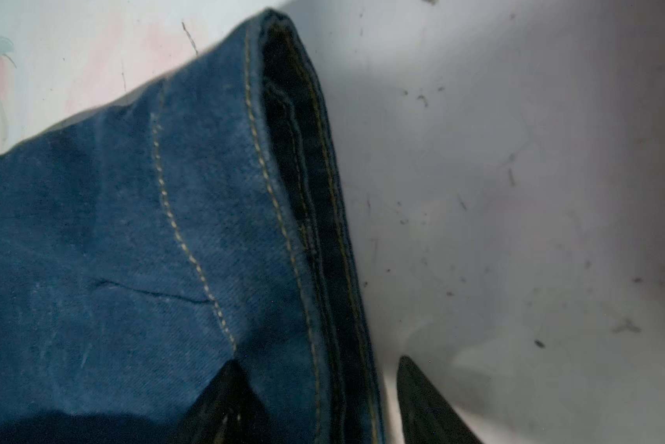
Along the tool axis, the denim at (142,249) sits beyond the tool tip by 2 cm.
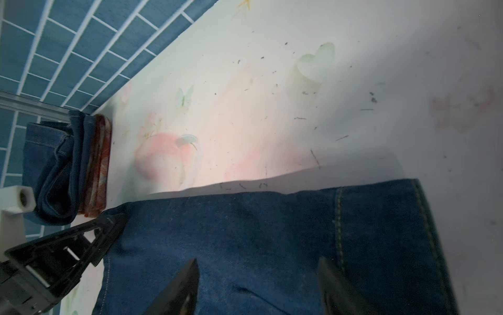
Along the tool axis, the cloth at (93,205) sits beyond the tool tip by 24 cm.
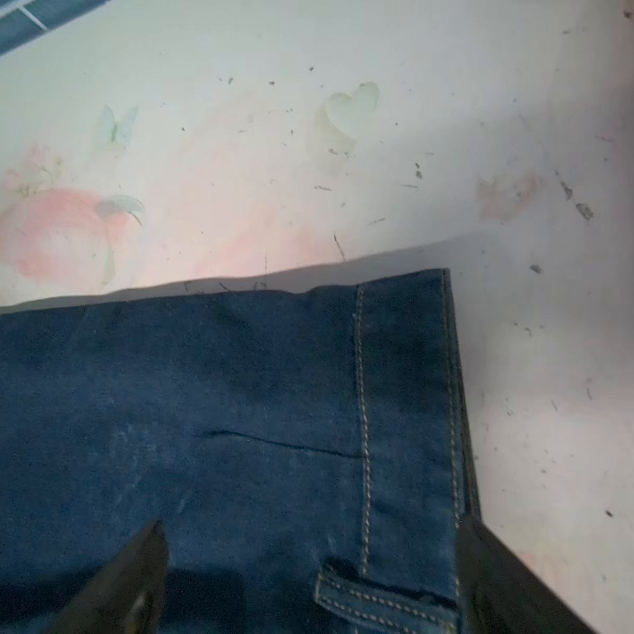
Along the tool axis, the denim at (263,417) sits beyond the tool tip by 9 cm.
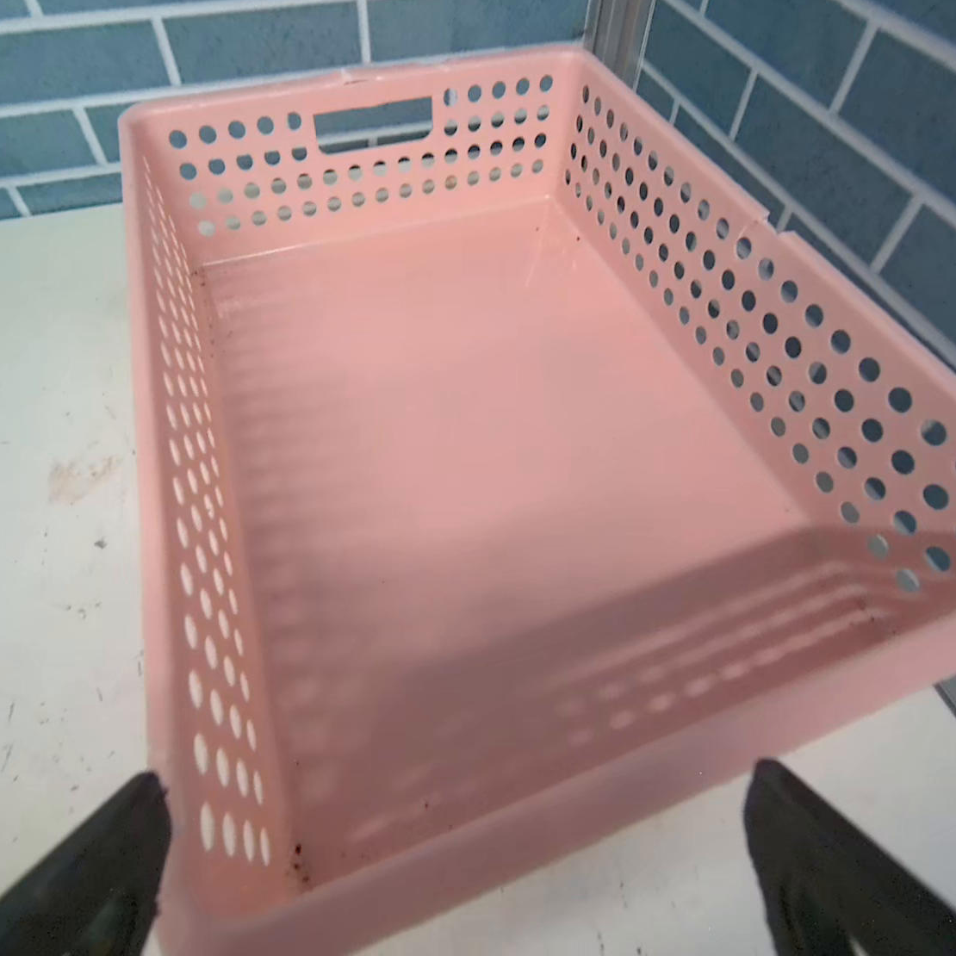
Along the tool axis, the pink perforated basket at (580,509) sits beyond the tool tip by 16 cm.
